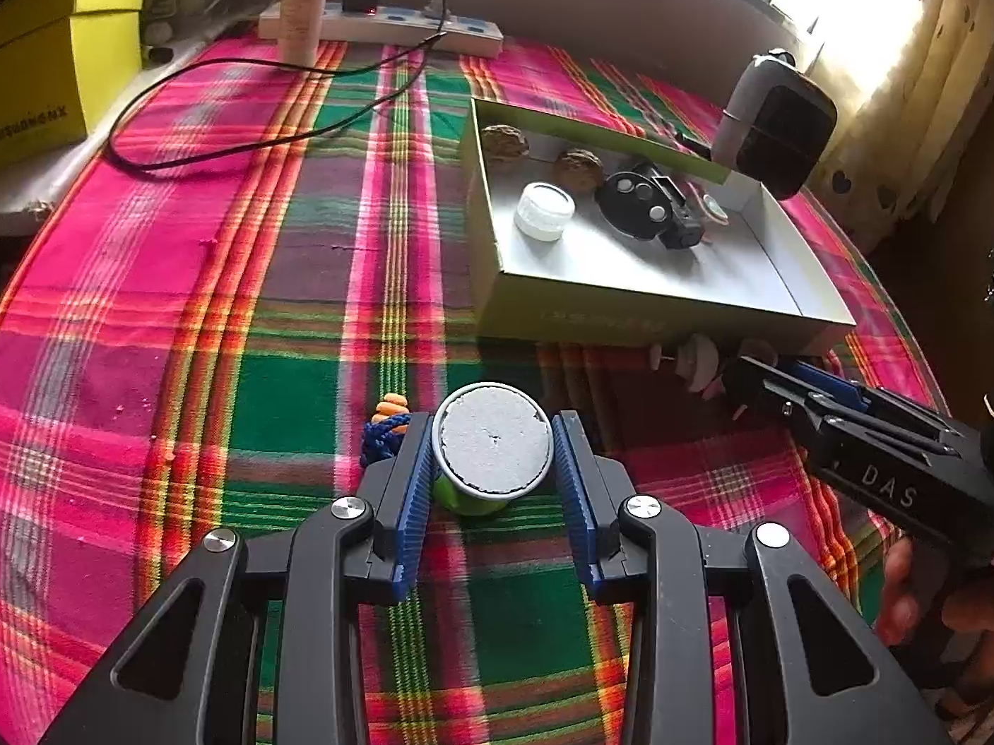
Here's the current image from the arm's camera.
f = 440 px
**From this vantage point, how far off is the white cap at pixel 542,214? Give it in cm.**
20.6 cm.

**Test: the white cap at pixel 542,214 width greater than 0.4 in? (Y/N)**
Y.

